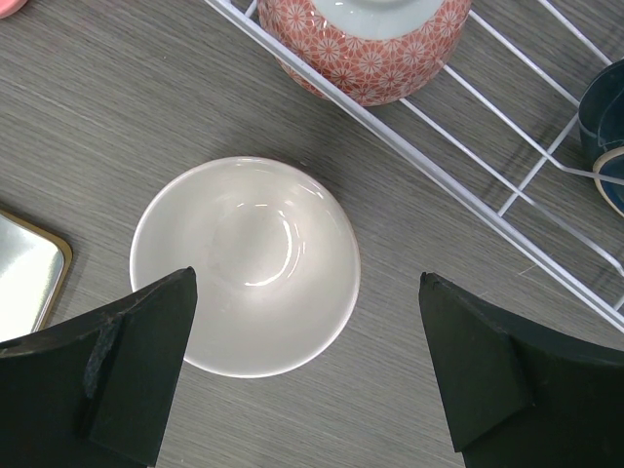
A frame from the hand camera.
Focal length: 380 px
* **the spot at pixel (56,116) distance from the spot at pixel (414,45) (inches):** 8.4
* **greater camera distance (the spot at pixel (433,422), the spot at pixel (525,99)):** spot at pixel (433,422)
* **estimated depth of the spot at pixel (307,424) (inches):** 11.2
* **the spot at pixel (56,116) z-depth (inches):** 9.1
* **depth at the spot at pixel (252,80) (inches):** 9.2
* **depth of the spot at pixel (19,162) (inches):** 9.3
* **spatial distance the spot at pixel (433,422) to the spot at pixel (252,80) (inches):** 10.9
